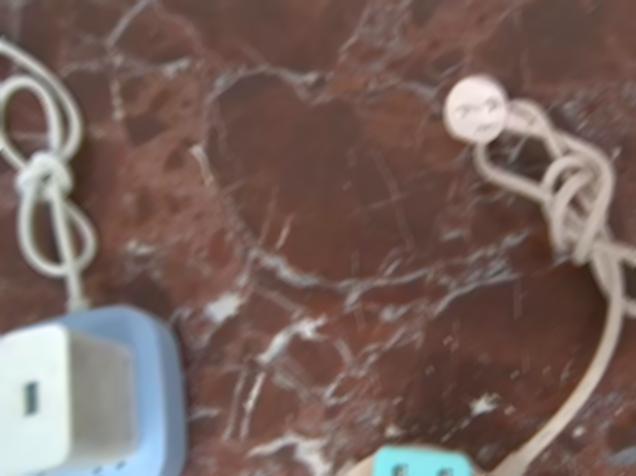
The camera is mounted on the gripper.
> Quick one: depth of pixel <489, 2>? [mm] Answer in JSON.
{"result_mm": 366}
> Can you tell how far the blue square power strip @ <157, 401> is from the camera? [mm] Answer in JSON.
{"result_mm": 295}
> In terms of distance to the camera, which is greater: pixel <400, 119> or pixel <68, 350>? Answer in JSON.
{"result": "pixel <400, 119>"}
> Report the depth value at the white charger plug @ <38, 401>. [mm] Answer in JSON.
{"result_mm": 247}
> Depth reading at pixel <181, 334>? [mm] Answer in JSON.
{"result_mm": 335}
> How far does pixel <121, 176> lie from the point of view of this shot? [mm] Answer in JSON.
{"result_mm": 378}
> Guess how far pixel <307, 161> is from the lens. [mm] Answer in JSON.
{"result_mm": 355}
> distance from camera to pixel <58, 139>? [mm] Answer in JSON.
{"result_mm": 392}
